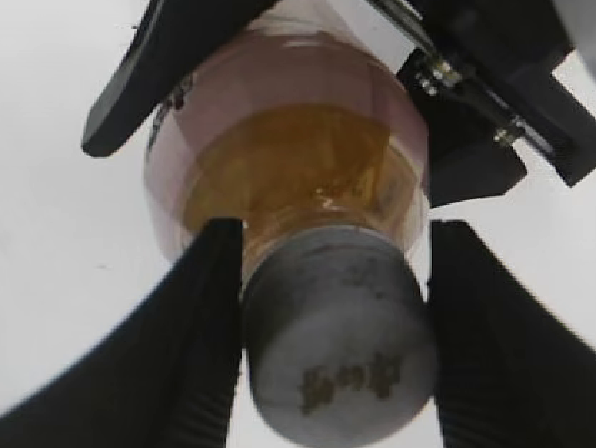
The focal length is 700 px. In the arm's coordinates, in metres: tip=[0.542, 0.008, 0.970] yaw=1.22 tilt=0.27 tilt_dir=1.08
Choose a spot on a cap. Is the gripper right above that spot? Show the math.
Cap: pixel (342, 357)
Where the gripper would land: (340, 279)
Error right in the image ≈ -0.008 m
Error up in the image ≈ 0.009 m (measured parallel to the ground, though from here the point appears below the landing spot)
Image right, in the arm's axes = (cos(yaw), sin(yaw)) = (cos(1.22), sin(1.22)) = (0.344, 0.939)
Image up, in the arm's axes = (-sin(yaw), cos(yaw)) = (-0.939, 0.344)
Move = error right × image right + error up × image up = -0.008 × (0.344, 0.939) + 0.009 × (-0.939, 0.344) = (-0.011, -0.004) m
New position = tip + move = (0.542, 0.008) + (-0.011, -0.004) = (0.531, 0.004) m
Distance to move = √((-0.011)² + (-0.004)²) = 0.012 m
Lined up (within 0.02 m)? 0.012 < 0.02, so yes
